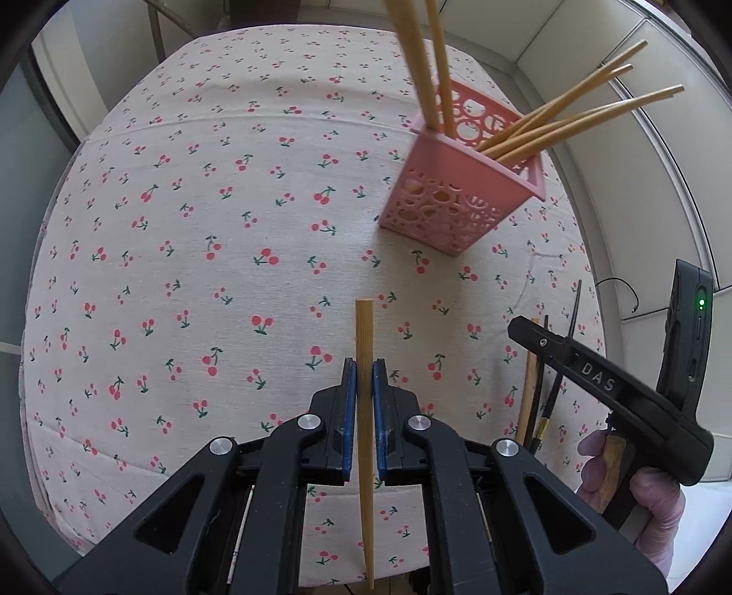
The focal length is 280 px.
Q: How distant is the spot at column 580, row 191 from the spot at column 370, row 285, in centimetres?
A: 88.7 cm
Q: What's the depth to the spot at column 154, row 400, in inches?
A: 5.6 in
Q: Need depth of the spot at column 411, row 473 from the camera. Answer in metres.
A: 0.063 m
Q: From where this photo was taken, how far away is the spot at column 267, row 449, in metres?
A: 0.065 m
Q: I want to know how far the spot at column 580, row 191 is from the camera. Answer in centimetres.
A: 65.7 cm
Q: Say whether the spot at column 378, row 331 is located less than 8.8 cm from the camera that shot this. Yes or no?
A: no
